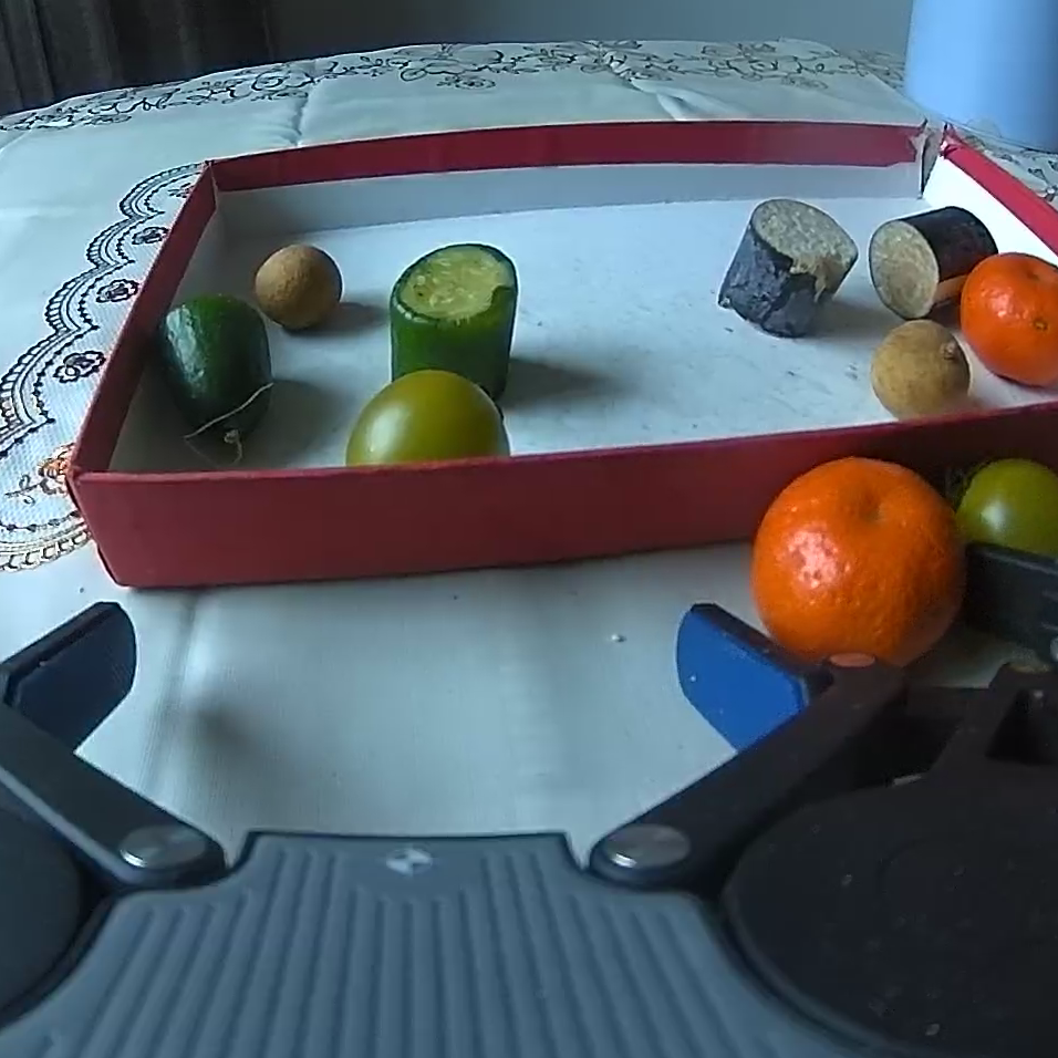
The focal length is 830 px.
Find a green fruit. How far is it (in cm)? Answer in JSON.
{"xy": [427, 414], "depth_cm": 16.6}
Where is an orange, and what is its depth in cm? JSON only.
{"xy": [858, 559], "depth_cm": 12.5}
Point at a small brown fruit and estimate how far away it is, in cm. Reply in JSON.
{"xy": [919, 364], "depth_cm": 18.7}
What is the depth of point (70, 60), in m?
0.874
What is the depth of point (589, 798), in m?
0.129
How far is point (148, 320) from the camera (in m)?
0.220
